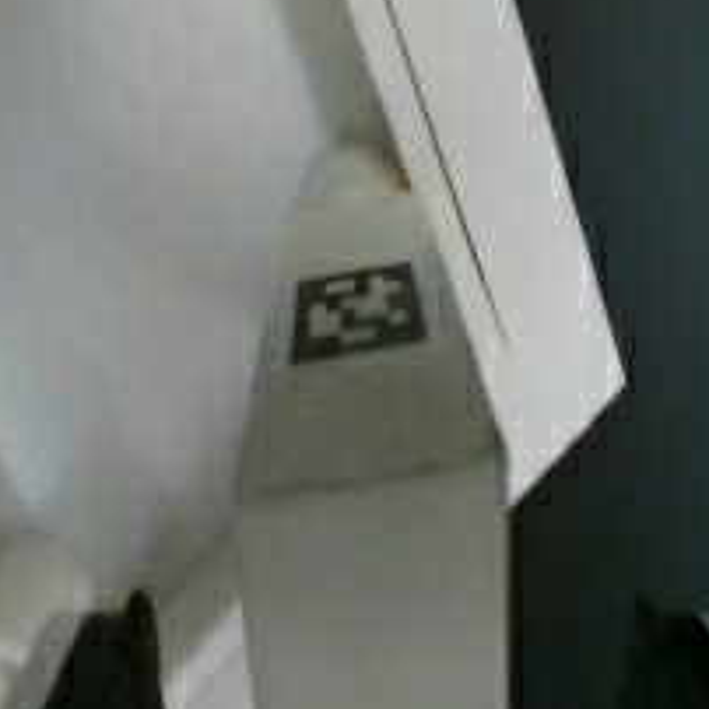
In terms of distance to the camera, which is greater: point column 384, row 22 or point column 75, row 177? Of point column 384, row 22 and point column 75, row 177, the one farther from the camera is point column 75, row 177.
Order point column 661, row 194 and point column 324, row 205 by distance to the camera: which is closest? Checking point column 661, row 194 against point column 324, row 205, the one with less depth is point column 324, row 205.
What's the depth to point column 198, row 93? The picture puts point column 198, row 93 at a depth of 14.0 centimeters.
